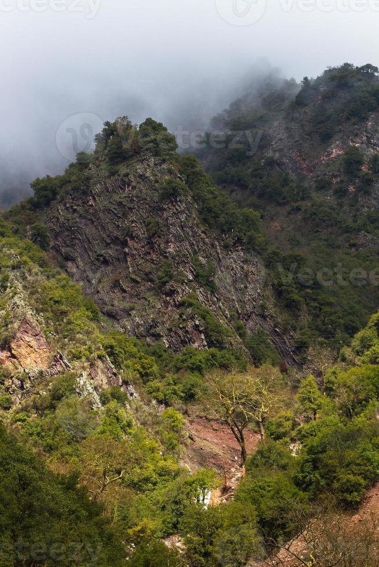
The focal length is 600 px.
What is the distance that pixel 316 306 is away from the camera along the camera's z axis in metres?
73.1

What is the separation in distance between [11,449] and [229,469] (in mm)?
22062

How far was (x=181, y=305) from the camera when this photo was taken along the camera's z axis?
225 feet

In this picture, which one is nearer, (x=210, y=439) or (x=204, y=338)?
(x=210, y=439)

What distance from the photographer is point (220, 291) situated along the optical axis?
7225cm

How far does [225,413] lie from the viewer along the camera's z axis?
44.7 meters

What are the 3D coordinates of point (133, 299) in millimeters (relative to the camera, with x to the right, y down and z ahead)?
(-6537, 1931, 70562)

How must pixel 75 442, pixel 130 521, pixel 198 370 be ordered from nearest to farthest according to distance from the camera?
1. pixel 130 521
2. pixel 75 442
3. pixel 198 370

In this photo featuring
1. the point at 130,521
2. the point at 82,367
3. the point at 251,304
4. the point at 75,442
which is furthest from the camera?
the point at 251,304

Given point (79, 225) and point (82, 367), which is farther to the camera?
point (79, 225)

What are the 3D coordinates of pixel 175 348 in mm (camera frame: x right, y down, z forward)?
(-1490, 7135, 66062)

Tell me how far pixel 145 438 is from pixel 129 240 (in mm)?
35043

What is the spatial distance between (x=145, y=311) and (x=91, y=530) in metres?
43.3

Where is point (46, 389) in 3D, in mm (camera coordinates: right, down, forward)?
(-10737, 7917, 45188)

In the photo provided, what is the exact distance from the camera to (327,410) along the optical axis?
4525 centimetres

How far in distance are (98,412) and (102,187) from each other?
138ft

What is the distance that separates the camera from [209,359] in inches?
2502

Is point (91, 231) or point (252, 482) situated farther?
point (91, 231)

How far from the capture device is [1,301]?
5128 cm

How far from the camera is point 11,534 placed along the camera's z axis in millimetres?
23562

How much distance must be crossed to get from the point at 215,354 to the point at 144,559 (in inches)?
1543

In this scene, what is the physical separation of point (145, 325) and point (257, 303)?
47.6 ft

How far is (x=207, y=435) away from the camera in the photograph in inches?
2056
